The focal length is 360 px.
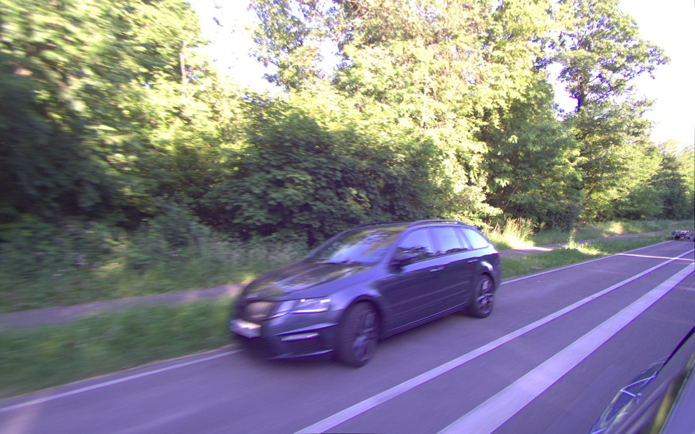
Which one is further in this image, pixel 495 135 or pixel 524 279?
pixel 495 135

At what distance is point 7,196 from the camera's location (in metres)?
7.37

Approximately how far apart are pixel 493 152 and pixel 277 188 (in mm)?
16401

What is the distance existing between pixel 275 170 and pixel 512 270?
720cm

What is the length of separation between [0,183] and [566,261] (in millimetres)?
16103

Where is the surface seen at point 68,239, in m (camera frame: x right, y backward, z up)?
(-5.83, -7.63, -0.55)

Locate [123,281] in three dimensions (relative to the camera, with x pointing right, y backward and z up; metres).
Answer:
(-4.34, -7.12, -1.31)

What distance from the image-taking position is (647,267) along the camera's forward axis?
10385mm

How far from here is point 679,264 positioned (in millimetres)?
11186

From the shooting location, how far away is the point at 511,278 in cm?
880

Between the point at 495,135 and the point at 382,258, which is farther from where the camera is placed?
the point at 495,135

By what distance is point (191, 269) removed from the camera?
25.5 ft

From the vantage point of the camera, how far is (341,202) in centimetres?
1105

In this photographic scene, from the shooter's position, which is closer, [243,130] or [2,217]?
[2,217]

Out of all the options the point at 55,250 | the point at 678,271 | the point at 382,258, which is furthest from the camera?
the point at 678,271

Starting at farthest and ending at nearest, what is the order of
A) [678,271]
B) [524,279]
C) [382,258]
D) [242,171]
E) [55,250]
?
[242,171]
[678,271]
[524,279]
[55,250]
[382,258]

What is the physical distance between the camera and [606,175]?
29704 mm

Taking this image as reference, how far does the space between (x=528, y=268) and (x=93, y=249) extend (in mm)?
11134

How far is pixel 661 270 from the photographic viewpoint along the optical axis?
32.1 ft

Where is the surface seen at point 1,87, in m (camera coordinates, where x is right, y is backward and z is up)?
(-5.05, -5.32, 1.79)

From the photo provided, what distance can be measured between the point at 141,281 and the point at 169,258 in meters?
1.54

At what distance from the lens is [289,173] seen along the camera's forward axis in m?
10.3

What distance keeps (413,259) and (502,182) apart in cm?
2022
